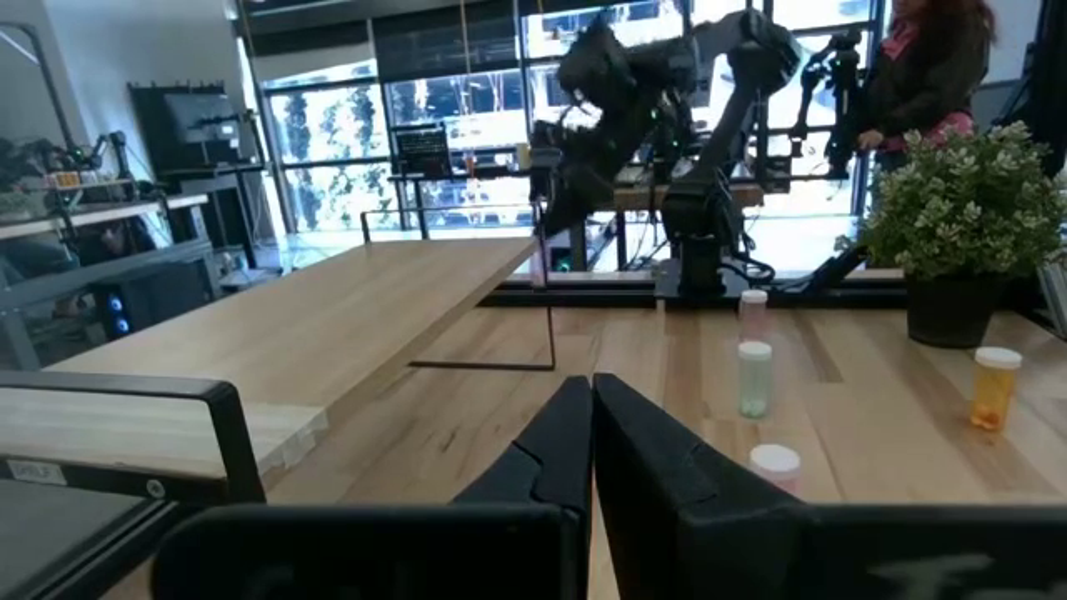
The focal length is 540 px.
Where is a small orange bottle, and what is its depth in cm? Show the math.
Pixel: (997, 360)
Opposite edges: (992, 431), (999, 349)
Size in pixels = √((999 - 992)² + (431 - 349)²) = 82 px
True size ≈ 6.6 cm
Distance from the camera = focal length · true size / size in pixels = 540 · 6.6 / 82 = 43.5 cm
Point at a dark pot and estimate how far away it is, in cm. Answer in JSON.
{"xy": [954, 302], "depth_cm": 53.5}
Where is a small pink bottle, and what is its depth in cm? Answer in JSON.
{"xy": [754, 299], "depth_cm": 58.8}
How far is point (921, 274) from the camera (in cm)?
51.3
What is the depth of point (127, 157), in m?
3.47
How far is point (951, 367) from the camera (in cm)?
52.0
